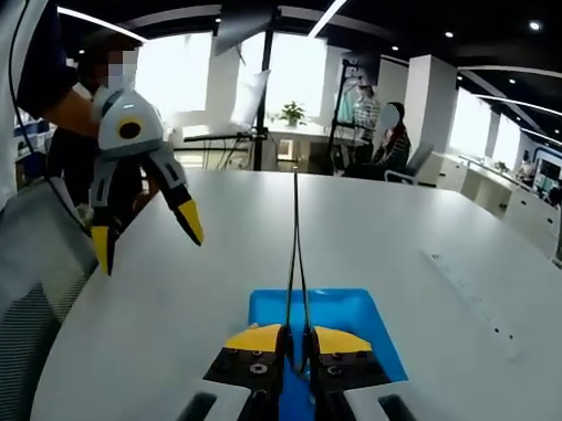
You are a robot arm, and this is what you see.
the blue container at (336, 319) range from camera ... 23.3 cm
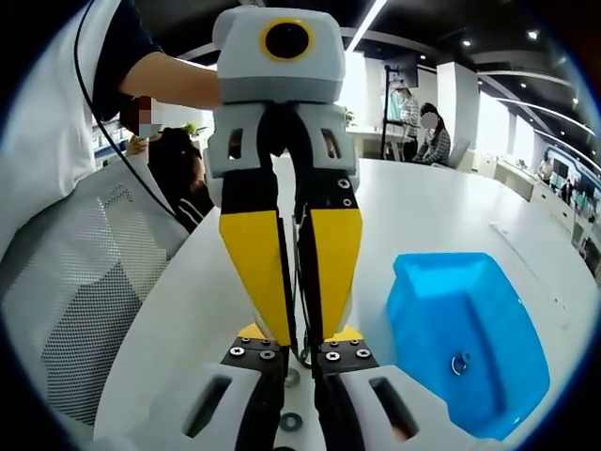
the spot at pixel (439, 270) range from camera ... 14.5 cm
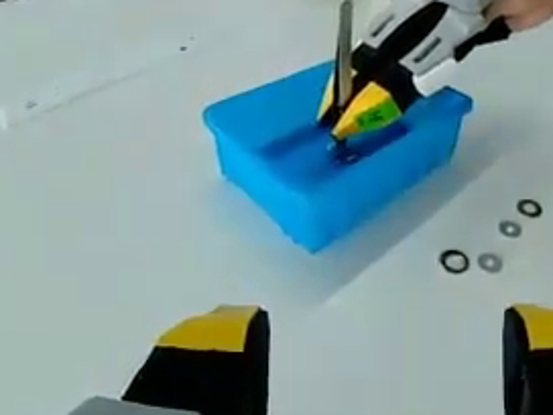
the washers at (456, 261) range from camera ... 25.1 cm
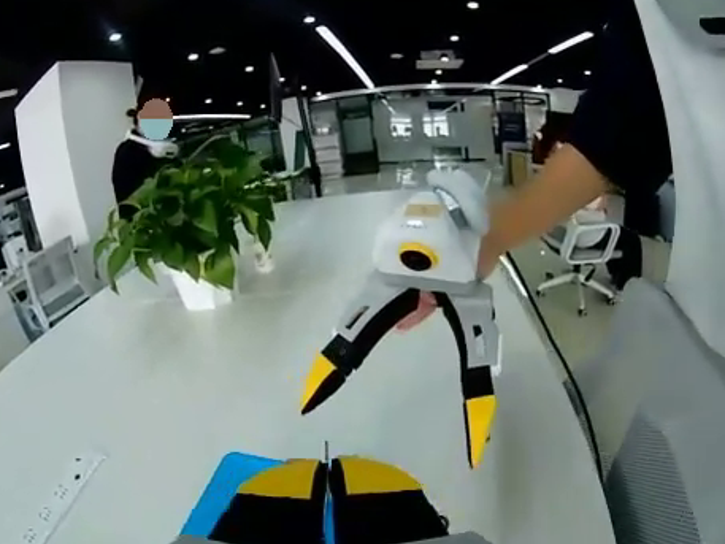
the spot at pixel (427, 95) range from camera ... 538.8 cm
